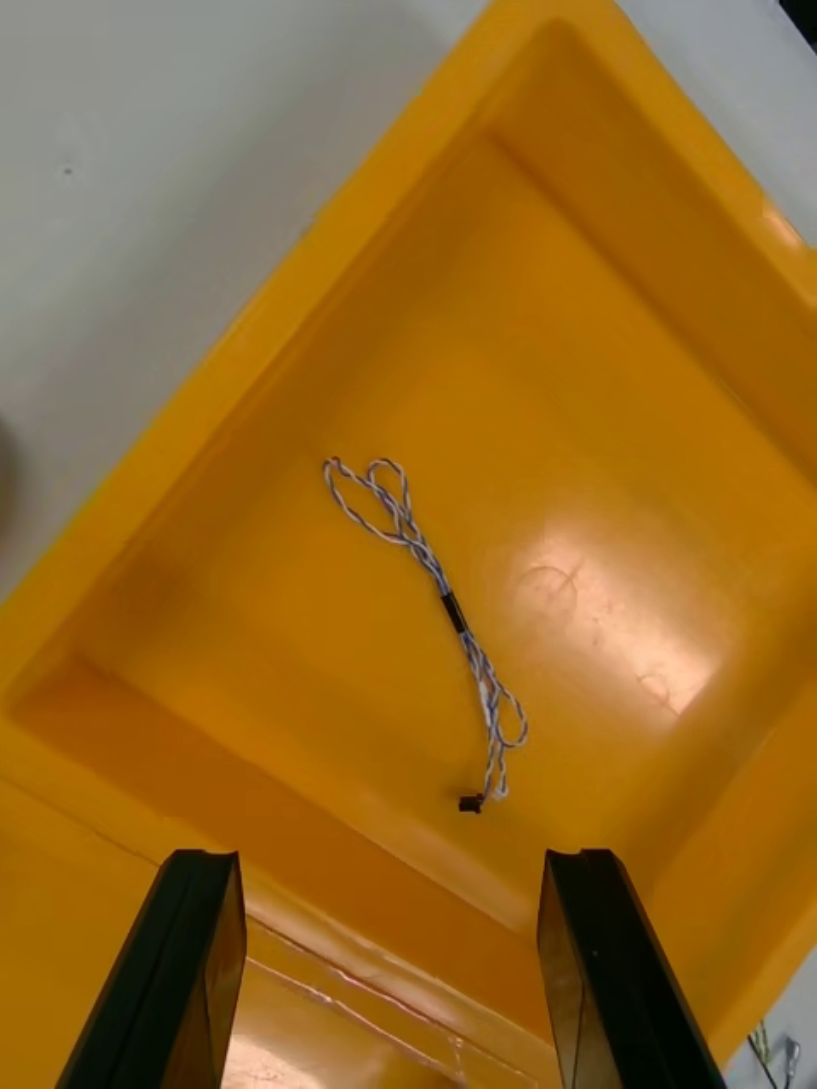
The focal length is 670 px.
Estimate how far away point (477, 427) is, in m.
0.29
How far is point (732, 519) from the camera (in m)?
0.32
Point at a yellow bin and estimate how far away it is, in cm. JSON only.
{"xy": [596, 371], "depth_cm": 29.5}
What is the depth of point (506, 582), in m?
0.30
